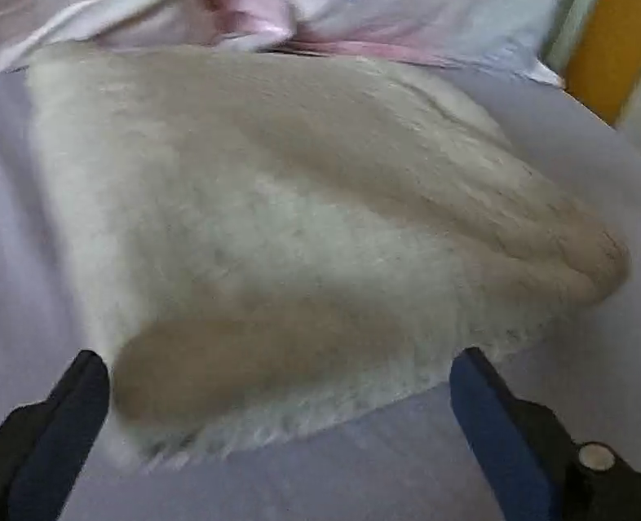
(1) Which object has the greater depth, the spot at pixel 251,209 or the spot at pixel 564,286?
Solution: spot at pixel 564,286
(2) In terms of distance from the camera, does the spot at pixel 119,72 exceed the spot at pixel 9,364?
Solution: yes
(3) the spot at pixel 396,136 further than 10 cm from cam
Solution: yes
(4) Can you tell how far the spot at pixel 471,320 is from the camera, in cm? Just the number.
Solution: 17.8
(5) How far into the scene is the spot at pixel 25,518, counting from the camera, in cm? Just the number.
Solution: 6.2
